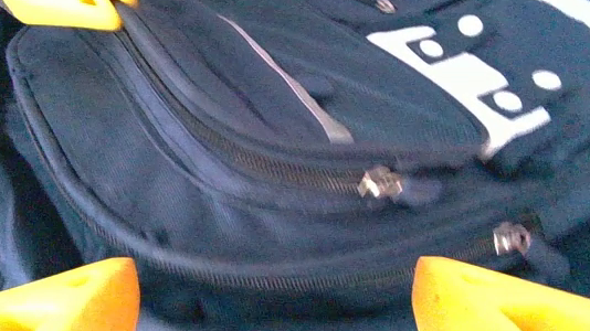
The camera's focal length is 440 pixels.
A stop to keep the zipper at x=380, y=0 from being dragged toward the gripper should go on which side of the zipper at x=380, y=0, right or left, in the camera's view?
Answer:
left
Scanning the gripper right-to-left across the camera view, does it line up with the zipper at x=380, y=0 before or after crossing where it is now?
Answer:
before
